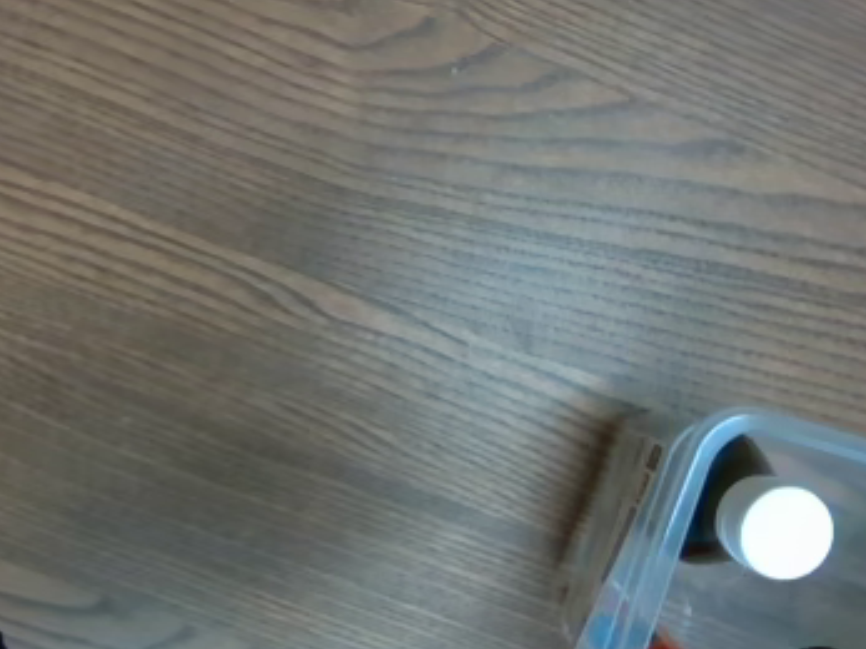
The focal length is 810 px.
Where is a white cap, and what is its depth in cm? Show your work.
Position in the image: (774, 520)
Endpoints: (717, 527), (832, 527)
Span in pixels = 832 - 717 = 115 px
True span ~ 3.3 cm
Distance = focal length * true span / span in pixels = 810 * 3.3 / 115 = 23.2 cm
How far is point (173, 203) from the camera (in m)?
0.341
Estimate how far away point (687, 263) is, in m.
0.356
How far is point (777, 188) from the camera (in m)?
0.356
